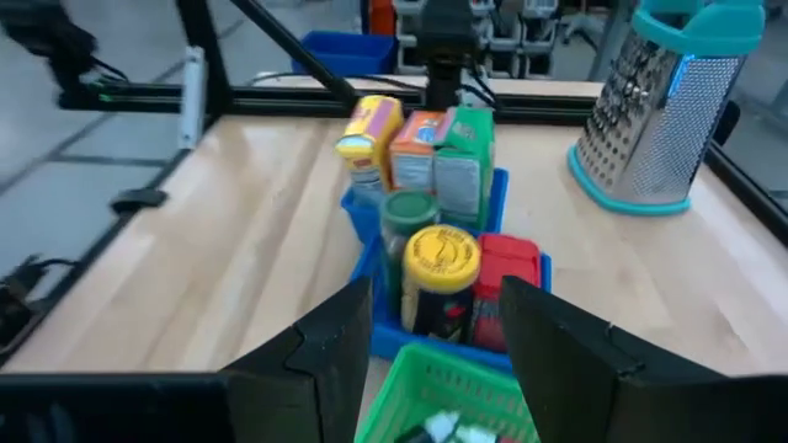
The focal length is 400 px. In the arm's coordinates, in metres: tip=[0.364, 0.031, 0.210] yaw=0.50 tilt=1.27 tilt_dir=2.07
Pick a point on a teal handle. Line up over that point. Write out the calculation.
Teal handle: at (720, 30)
Spot straight below the gripper: below the image
Gap right in the image: about 0.275 m
Gap up in the image: about 0.307 m
Image right, in the arm's axes = (cos(yaw), sin(yaw)) = (cos(0.50), sin(0.50)) = (0.878, 0.479)
Image up, in the arm's axes = (-sin(yaw), cos(yaw)) = (-0.479, 0.878)
Move = gap right * image right + gap up * image up = 0.275 * (0.878, 0.479) + 0.307 * (-0.479, 0.878) = (0.094, 0.401) m
Goal = tip + move = (0.364, 0.031) + (0.094, 0.401) = (0.458, 0.432) m
Distance to move = sqrt(0.094^2 + 0.401^2) = 0.412 m
Lined up to begin with (within 0.02 m)? 0.412 >= 0.02, so no
